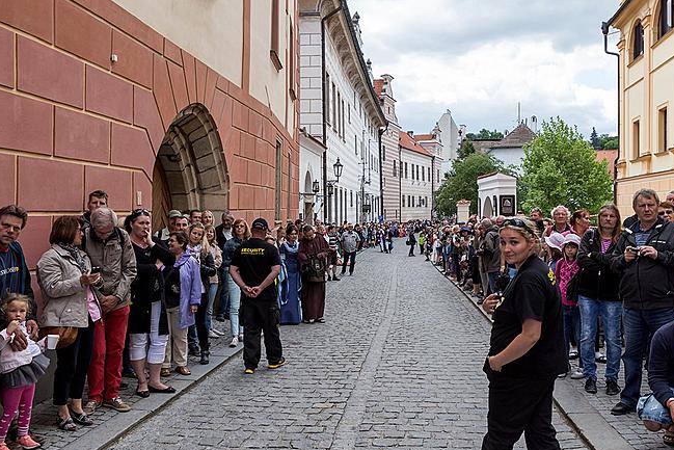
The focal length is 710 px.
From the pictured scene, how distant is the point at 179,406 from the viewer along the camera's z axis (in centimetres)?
702

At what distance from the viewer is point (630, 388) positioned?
6402mm

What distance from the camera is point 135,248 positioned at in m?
7.24

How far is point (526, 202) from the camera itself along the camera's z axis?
1864 inches

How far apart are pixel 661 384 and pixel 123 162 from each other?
20.9 ft

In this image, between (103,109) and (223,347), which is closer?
(103,109)

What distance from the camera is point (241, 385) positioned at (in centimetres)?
794

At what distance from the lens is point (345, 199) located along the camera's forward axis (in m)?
39.8

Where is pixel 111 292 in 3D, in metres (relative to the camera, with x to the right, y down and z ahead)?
(-2.06, 0.61, 6.55)

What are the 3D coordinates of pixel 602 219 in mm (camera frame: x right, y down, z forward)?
(2668, -52, 7028)

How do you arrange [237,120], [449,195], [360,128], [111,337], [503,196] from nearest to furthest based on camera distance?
[111,337] < [237,120] < [503,196] < [360,128] < [449,195]

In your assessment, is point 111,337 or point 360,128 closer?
point 111,337

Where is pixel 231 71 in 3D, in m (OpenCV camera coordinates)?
(-1.93, -2.80, 12.90)

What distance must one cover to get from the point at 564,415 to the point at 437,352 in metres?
3.34

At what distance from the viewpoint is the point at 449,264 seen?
83.2 feet

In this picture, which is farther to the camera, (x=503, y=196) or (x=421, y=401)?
(x=503, y=196)

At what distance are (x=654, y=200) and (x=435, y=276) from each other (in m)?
18.5

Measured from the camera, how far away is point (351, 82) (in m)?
41.6

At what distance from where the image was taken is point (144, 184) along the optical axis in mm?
9314

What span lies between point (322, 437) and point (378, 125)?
55.3 meters

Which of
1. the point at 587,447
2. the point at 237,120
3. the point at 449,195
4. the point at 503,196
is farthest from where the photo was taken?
the point at 449,195

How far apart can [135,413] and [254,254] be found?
8.39 ft

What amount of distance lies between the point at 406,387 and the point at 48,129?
454cm
